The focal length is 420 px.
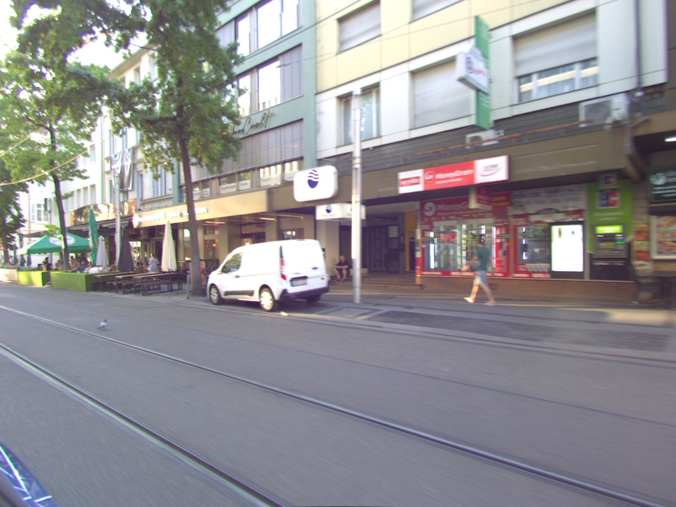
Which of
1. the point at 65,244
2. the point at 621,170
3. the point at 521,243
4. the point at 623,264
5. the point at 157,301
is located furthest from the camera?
the point at 65,244

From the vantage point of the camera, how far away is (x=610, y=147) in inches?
328

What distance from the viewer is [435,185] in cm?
1085

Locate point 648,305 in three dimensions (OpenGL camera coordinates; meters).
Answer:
(7.10, -1.15, -9.55)

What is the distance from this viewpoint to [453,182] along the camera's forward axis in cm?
1051

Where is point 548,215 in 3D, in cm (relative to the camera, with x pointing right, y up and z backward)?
(576, 102, -1148)

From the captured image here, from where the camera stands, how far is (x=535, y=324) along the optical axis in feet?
26.0

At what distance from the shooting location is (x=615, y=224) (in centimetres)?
1042

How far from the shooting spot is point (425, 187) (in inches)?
434

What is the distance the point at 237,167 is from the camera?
20712 mm

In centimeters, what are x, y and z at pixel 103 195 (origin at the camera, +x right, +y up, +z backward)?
(-1803, 434, -3265)

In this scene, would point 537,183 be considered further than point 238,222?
No

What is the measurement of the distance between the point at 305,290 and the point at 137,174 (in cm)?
2301

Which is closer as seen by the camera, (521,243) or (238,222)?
(521,243)

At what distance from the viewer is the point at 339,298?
12984mm

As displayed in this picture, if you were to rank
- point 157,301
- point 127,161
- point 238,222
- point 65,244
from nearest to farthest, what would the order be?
1. point 157,301
2. point 238,222
3. point 65,244
4. point 127,161

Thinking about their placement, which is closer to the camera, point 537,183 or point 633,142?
point 633,142

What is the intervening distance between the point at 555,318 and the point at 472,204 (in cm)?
358

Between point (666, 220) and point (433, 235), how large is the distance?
6.56 m

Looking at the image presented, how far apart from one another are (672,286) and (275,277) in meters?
9.44

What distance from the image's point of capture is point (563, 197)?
11188mm

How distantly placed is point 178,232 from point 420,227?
14.8 meters

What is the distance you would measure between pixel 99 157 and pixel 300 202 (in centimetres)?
2560
